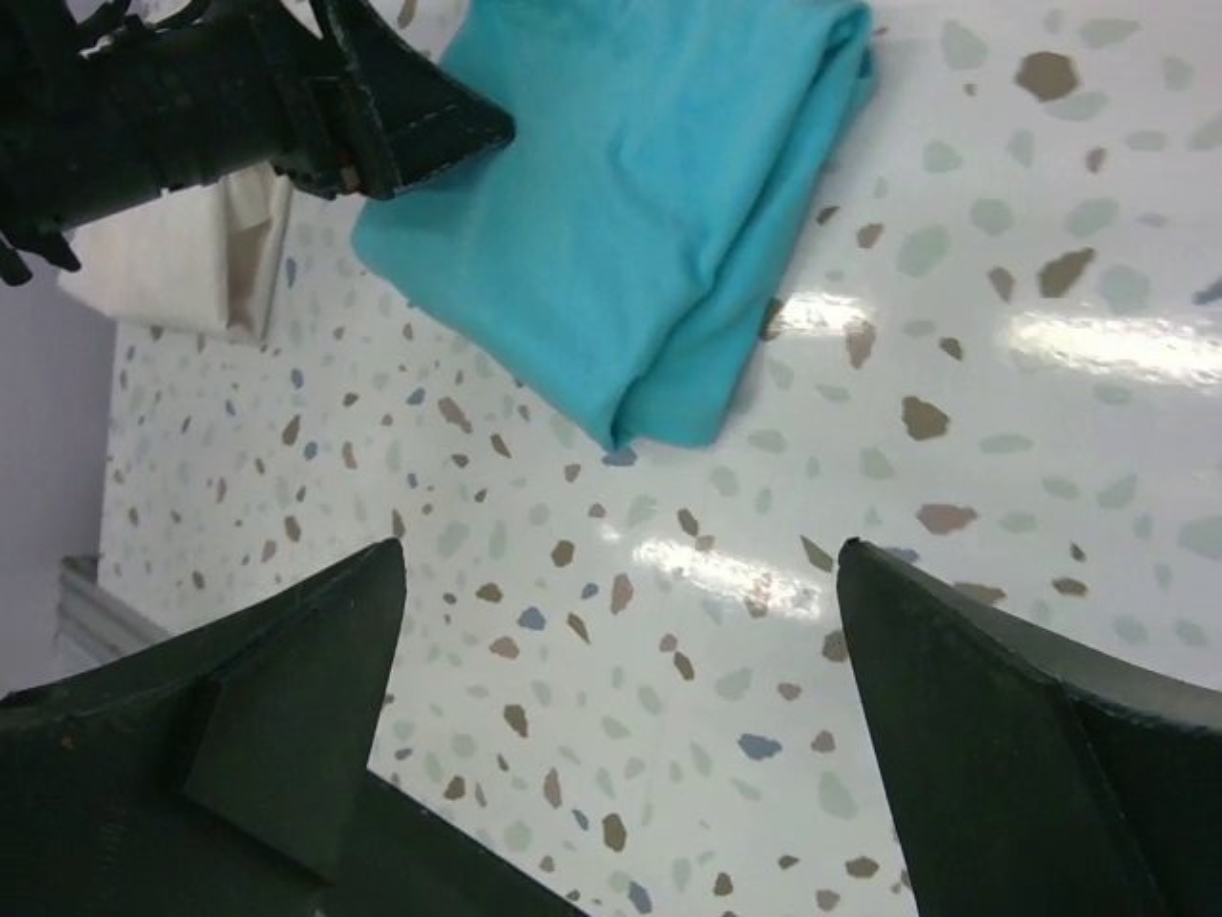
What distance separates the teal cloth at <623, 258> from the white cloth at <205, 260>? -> 333 millimeters or so.
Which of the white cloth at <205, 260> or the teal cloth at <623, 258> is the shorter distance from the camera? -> Looks like the teal cloth.
